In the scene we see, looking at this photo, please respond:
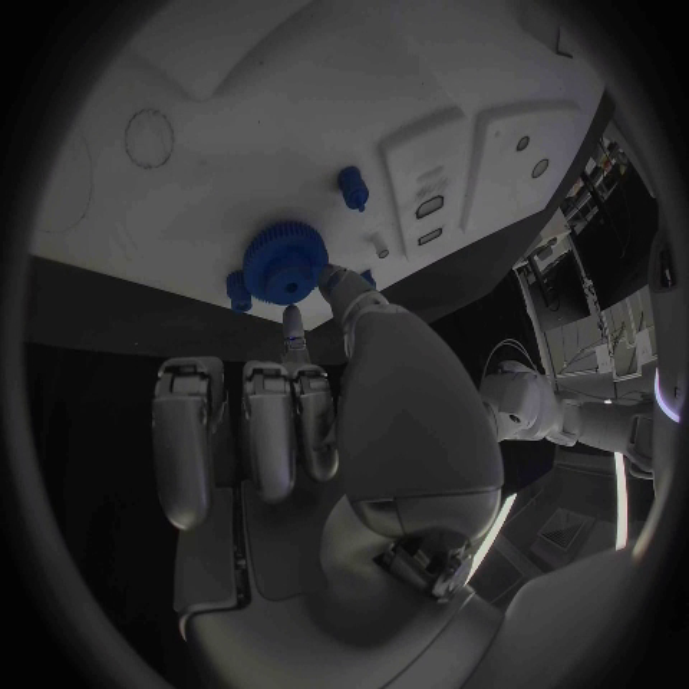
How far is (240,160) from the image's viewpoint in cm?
6.7

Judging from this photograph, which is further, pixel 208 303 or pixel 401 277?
pixel 401 277

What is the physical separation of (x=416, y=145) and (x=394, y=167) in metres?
0.02

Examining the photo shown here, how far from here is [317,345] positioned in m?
0.40

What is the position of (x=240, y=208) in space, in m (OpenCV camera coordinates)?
(-0.056, -0.061, 0.090)

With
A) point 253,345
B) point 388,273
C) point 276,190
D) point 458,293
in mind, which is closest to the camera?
point 276,190

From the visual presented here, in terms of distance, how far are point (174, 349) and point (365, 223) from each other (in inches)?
9.98

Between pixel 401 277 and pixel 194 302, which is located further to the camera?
pixel 401 277

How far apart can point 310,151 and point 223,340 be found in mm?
219

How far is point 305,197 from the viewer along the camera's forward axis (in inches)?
3.95

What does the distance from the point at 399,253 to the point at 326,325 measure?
0.515ft

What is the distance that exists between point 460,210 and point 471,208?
0.01m

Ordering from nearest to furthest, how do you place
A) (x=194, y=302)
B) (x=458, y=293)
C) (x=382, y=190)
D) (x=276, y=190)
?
(x=276, y=190), (x=382, y=190), (x=194, y=302), (x=458, y=293)

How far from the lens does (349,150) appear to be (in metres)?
0.08

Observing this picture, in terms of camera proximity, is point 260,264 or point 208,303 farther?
point 208,303

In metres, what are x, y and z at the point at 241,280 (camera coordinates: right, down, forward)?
(-0.073, -0.038, 0.130)

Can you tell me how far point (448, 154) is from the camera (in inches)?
3.28

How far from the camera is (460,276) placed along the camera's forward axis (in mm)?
305

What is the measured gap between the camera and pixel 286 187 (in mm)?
90

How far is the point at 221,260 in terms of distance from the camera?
115 mm

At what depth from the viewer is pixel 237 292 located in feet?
0.42

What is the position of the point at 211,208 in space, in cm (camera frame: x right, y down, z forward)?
(-6.9, -5.9, 8.1)

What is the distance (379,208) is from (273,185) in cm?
7.6
